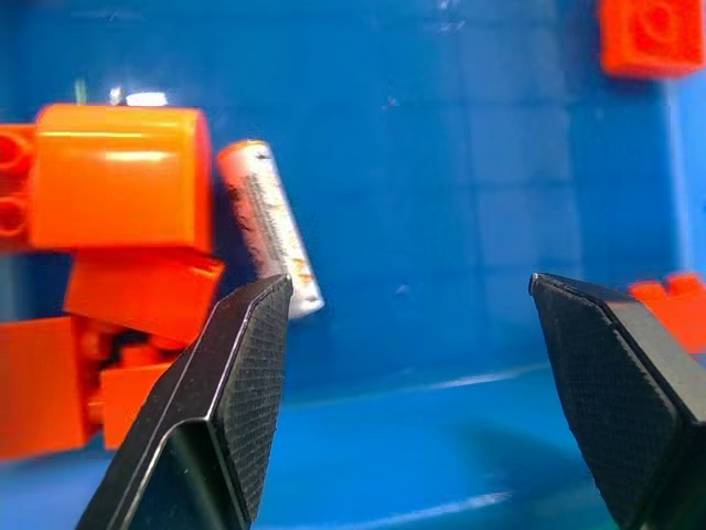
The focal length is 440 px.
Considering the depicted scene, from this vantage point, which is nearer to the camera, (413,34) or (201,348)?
(201,348)

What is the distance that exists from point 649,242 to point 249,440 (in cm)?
14.8

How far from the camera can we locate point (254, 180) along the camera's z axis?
112 mm

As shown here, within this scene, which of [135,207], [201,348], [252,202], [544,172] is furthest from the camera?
[544,172]

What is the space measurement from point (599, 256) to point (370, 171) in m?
0.083

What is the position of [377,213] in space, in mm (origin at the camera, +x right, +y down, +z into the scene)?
(9, -15, 133)

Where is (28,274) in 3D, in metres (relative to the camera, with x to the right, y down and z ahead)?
(-0.085, 0.003, 0.113)

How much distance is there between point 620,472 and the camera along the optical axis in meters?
0.068

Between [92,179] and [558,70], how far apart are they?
0.476ft

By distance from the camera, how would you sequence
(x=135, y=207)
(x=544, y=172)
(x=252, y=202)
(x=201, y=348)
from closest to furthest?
1. (x=201, y=348)
2. (x=135, y=207)
3. (x=252, y=202)
4. (x=544, y=172)

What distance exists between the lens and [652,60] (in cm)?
13.8

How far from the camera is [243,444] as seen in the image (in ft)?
0.219

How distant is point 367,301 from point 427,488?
57mm

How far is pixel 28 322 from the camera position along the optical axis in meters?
0.096

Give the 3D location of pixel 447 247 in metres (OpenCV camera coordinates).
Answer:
(0.031, -0.005, 0.137)

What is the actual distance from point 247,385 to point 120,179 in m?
0.052

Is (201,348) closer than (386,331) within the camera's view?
Yes

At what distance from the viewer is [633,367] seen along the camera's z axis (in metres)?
0.065

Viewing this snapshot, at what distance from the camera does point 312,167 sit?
0.424ft

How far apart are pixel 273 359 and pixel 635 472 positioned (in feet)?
0.206

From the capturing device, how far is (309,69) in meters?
0.131

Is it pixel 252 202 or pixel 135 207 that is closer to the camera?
pixel 135 207

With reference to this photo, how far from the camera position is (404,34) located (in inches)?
5.46
